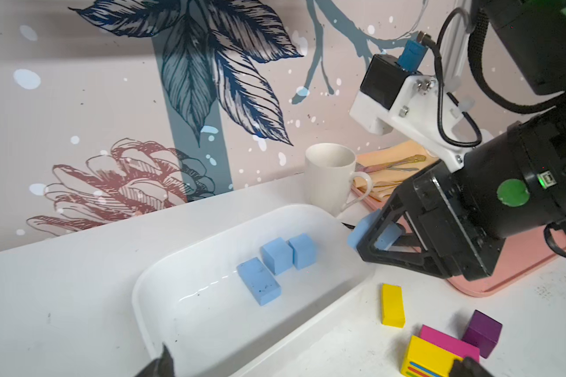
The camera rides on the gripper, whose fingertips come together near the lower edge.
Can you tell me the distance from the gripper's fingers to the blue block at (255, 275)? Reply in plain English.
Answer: My estimate: 29 cm.
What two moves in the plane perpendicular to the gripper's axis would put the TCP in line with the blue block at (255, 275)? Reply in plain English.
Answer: You'd move 7 cm to the left and 16 cm down.
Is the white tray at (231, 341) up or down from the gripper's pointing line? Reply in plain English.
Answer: In the gripper's own frame, the vertical direction toward the white tray at (231, 341) is down.
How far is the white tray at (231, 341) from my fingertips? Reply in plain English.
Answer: Approximately 26 cm.
